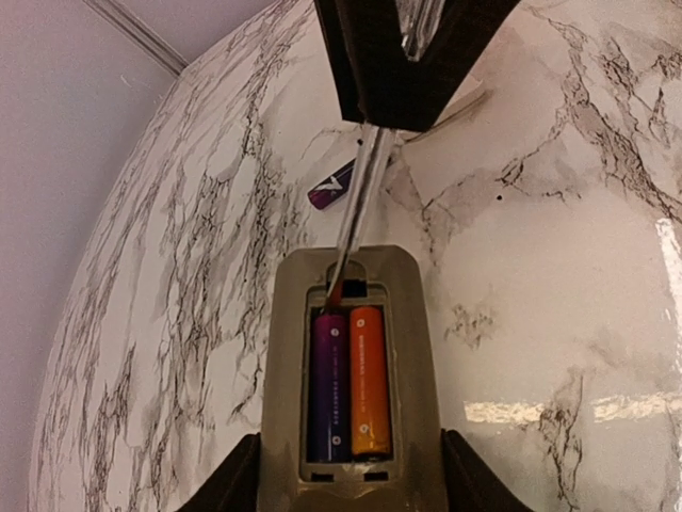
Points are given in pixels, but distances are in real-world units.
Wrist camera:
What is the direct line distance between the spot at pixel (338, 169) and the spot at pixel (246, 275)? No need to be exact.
74 mm

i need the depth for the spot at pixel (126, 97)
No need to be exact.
558 mm

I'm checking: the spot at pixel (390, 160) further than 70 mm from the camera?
yep

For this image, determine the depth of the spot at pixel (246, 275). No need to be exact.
187 mm

